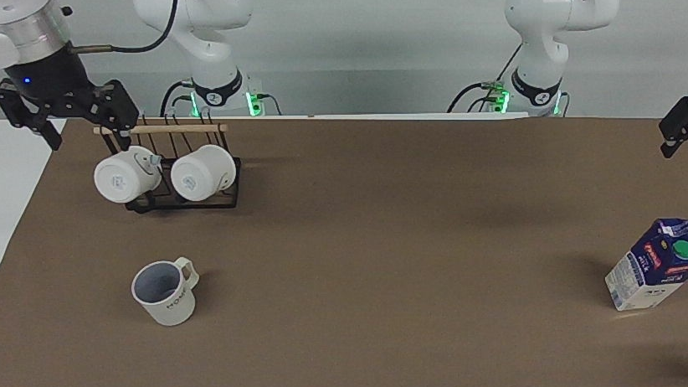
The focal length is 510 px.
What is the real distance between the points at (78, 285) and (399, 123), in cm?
76.1
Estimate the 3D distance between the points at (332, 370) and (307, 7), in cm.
125.1
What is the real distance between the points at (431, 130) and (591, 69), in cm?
104.1
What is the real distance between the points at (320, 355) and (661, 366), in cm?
59.6
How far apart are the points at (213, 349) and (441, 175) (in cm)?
59.2
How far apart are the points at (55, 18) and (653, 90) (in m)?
2.094
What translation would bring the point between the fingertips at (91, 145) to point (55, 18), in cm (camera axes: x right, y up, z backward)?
5.4, 10.7, 16.2
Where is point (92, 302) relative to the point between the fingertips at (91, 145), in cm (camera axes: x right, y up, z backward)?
-14.3, -25.4, -25.6
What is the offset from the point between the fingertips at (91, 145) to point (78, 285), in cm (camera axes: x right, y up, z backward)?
-18.0, -22.4, -27.5
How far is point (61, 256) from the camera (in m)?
1.001
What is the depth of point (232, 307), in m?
0.948
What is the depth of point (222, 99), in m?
1.288
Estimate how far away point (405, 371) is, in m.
0.886
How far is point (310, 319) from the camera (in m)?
0.938
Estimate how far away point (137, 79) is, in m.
1.871
